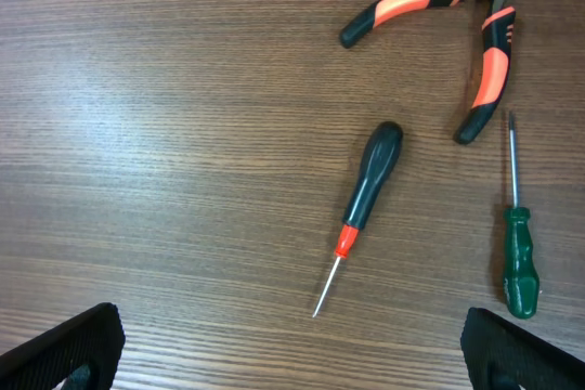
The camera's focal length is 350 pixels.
Operator: How far forward must the end effector still travel before its fingertips draw level with the black-and-red screwdriver at pixel (x=382, y=150)? No need to be exact.
Robot: 15 cm
Operator: How far does the TCP still need to travel forward to reach the level of the orange-and-black tool handle at pixel (x=379, y=16)? No need to be exact.
Robot: 20 cm
Operator: Is the green screwdriver at pixel (x=522, y=281) left or right of the robot hand?
Robot: right
